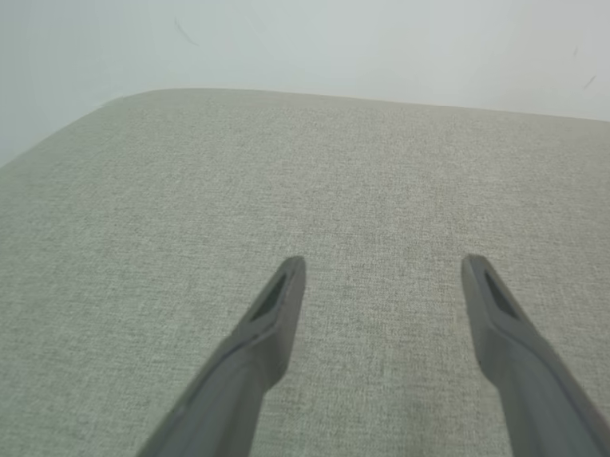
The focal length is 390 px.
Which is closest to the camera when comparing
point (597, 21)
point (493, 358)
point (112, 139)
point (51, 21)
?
point (493, 358)

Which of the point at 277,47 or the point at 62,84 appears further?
the point at 62,84

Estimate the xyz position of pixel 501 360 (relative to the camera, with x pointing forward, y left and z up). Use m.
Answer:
(0.073, -0.041, -0.027)

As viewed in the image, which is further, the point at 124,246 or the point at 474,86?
the point at 474,86

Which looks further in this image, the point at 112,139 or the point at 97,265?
the point at 112,139

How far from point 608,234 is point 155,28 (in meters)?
0.64

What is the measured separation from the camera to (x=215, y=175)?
0.28 meters

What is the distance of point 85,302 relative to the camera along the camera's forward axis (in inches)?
8.11

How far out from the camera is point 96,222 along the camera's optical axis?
25.5cm

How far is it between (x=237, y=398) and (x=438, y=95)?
59.3 cm

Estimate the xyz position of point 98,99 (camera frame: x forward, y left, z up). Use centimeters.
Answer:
(69.8, 32.8, 20.7)

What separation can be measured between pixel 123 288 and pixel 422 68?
1.672ft

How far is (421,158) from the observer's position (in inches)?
11.30

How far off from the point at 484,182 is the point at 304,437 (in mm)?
201

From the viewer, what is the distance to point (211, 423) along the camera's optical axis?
0.212 feet

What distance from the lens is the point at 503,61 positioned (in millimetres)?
525

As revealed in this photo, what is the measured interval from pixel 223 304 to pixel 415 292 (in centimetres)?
9.5

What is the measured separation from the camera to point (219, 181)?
278 millimetres

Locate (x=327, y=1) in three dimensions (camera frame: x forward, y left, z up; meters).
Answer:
(0.543, -0.032, 0.309)

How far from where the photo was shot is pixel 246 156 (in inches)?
11.95

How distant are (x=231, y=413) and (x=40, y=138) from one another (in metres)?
0.85

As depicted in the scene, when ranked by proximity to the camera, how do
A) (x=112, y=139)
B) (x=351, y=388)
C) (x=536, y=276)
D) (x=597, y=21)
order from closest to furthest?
1. (x=351, y=388)
2. (x=536, y=276)
3. (x=112, y=139)
4. (x=597, y=21)

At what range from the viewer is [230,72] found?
24.70 inches
